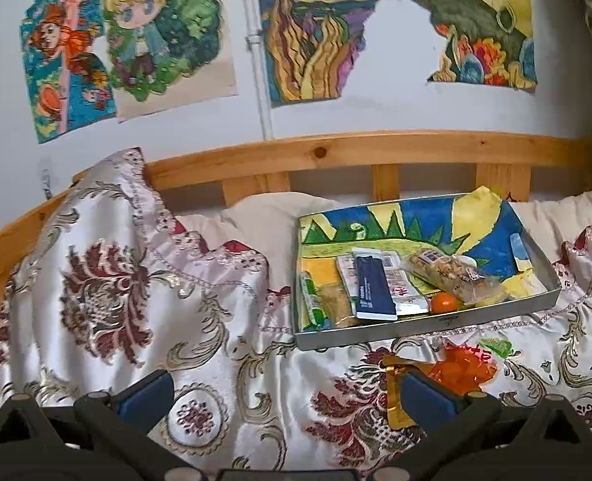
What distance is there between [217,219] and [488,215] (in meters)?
0.452

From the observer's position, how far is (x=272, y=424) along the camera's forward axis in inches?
12.38

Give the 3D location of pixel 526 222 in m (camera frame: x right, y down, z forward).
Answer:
(0.375, -0.041, 0.493)

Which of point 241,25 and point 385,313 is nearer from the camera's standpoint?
point 385,313

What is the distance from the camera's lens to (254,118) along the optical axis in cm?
63.3

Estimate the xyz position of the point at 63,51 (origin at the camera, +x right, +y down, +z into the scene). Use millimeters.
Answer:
(-502, -441, 579)

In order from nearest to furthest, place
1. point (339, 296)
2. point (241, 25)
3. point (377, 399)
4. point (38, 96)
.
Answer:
point (377, 399), point (339, 296), point (241, 25), point (38, 96)

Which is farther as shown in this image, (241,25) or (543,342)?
(241,25)

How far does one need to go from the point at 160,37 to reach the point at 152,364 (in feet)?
1.917

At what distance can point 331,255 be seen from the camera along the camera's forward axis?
55.2 cm

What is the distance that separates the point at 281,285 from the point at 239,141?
0.989 feet

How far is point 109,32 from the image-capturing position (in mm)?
565

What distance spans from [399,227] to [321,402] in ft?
1.093

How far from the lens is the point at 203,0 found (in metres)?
0.539

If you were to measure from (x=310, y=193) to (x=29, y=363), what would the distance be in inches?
19.82

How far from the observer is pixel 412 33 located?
0.542 metres

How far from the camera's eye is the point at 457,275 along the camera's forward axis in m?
0.403

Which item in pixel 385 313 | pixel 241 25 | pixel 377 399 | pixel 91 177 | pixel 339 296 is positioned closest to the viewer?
pixel 377 399

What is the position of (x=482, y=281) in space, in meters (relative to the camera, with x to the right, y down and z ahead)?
(0.220, 0.042, 0.375)

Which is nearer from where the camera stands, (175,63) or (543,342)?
(543,342)

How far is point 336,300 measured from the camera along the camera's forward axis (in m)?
0.444

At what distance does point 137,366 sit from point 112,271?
122 millimetres

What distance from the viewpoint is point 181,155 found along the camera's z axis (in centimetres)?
61.1
